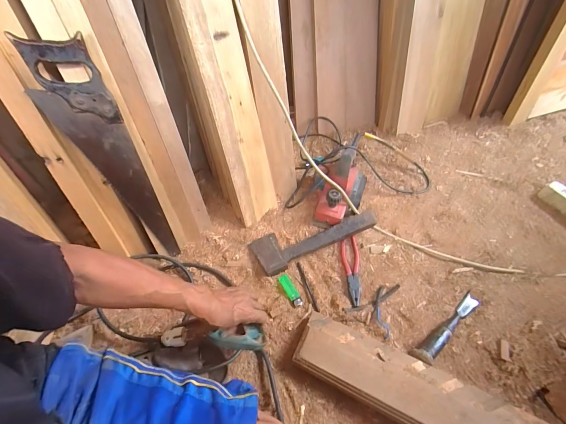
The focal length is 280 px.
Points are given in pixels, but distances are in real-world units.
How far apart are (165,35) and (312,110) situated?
0.564m

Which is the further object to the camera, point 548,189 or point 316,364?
point 548,189

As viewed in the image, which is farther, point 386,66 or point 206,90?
point 386,66

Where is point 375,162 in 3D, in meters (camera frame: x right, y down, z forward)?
(0.324, -0.172, 0.993)

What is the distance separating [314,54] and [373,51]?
0.216 m

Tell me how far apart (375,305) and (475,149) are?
76.9 centimetres

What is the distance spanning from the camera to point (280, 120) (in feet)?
2.504

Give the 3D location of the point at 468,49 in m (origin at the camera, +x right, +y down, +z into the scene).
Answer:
(0.712, -0.626, 1.092)

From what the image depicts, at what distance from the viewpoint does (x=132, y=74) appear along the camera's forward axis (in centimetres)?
51.4

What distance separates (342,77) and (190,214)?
30.53 inches

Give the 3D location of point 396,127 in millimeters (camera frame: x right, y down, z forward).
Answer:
(424, -315, 1063)

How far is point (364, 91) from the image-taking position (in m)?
1.074

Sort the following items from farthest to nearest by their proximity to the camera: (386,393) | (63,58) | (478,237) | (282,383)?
(478,237) > (282,383) > (386,393) > (63,58)

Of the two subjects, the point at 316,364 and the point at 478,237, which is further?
the point at 478,237

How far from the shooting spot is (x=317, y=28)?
981 mm

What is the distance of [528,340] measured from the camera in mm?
648

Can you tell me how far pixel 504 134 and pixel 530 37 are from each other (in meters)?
0.349

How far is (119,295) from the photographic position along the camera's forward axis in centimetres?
42.1

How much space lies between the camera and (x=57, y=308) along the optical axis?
293mm

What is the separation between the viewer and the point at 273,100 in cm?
72.9

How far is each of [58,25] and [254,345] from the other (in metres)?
0.607

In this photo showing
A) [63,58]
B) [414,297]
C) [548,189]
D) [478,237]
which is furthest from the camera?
[548,189]

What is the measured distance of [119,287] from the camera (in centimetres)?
41.8
